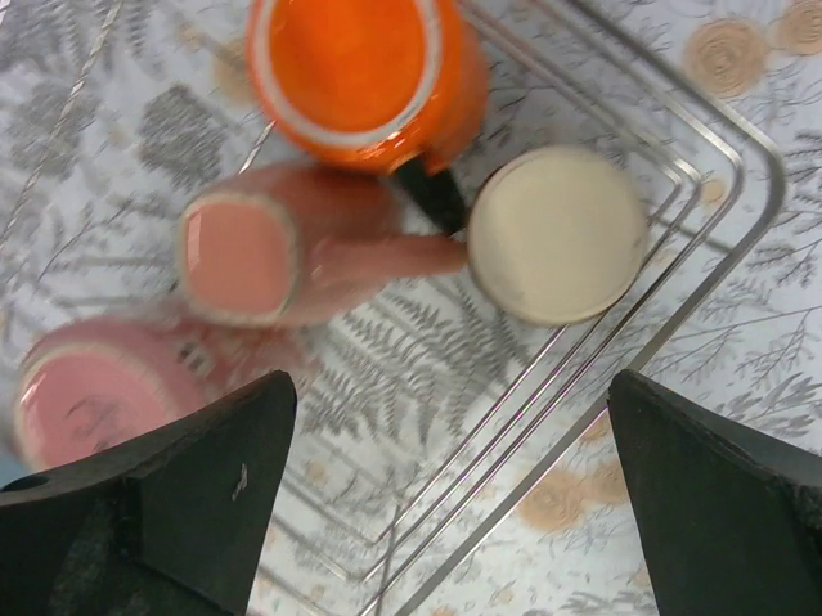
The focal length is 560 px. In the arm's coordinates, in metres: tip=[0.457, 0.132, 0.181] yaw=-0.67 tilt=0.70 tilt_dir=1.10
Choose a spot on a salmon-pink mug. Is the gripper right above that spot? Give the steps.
Salmon-pink mug: pixel (133, 367)
Where the gripper would land: (506, 289)
Gap right in the image ≈ -0.126 m
Gap up in the image ≈ -0.010 m
Image right, in the arm's axes = (cos(yaw), sin(yaw)) = (cos(-0.67), sin(-0.67)) = (0.784, -0.621)
Image up, in the arm's axes = (-sin(yaw), cos(yaw)) = (0.621, 0.784)
Move = gap right * image right + gap up * image up = -0.126 * (0.784, -0.621) + (-0.010) * (0.621, 0.784) = (-0.105, 0.070) m
Goal = tip + move = (0.457, 0.132) + (-0.105, 0.070) = (0.352, 0.202) m
Distance to move = sqrt((-0.105)^2 + 0.070^2) = 0.126 m
Lined up (within 0.02 m)? 0.126 >= 0.02, so no
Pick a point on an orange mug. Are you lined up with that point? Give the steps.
Orange mug: pixel (367, 67)
Where the gripper would land: (506, 289)
Gap right in the image ≈ -0.043 m
Gap up in the image ≈ 0.098 m
Image right, in the arm's axes = (cos(yaw), sin(yaw)) = (cos(-0.67), sin(-0.67)) = (0.784, -0.621)
Image up, in the arm's axes = (-sin(yaw), cos(yaw)) = (0.621, 0.784)
Move = gap right * image right + gap up * image up = -0.043 * (0.784, -0.621) + 0.098 * (0.621, 0.784) = (0.027, 0.104) m
Goal = tip + move = (0.457, 0.132) + (0.027, 0.104) = (0.484, 0.236) m
Distance to move = sqrt(0.027^2 + 0.104^2) = 0.107 m
Lined up (within 0.02 m)? 0.107 >= 0.02, so no
